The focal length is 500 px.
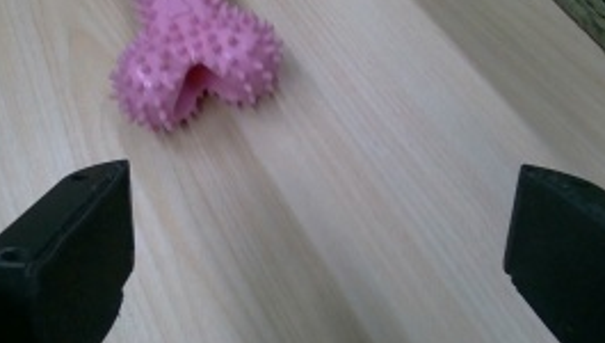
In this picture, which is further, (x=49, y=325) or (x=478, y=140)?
(x=478, y=140)

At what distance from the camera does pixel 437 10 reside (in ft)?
0.62

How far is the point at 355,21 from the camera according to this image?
0.19m

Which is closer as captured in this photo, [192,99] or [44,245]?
[44,245]

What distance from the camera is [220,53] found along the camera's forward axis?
15.6cm

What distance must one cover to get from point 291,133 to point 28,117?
0.10 meters

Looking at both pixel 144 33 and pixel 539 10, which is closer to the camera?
pixel 144 33

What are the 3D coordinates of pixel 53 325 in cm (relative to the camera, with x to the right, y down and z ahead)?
(-3.3, 2.0, 6.4)

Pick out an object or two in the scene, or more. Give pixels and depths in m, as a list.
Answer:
- pink spiked bone toy [179,3]: 0.164 m

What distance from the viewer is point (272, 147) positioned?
175 millimetres

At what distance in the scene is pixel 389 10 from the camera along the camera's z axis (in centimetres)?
19.2

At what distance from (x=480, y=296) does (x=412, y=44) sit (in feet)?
0.30

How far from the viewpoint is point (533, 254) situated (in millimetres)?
90

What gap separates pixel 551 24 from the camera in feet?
0.61

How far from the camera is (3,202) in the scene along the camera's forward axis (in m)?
0.17

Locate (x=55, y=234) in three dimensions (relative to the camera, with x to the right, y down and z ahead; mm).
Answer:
(-34, 9, 67)

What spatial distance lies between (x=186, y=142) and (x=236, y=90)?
29 mm

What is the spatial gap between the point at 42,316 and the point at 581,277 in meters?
0.08
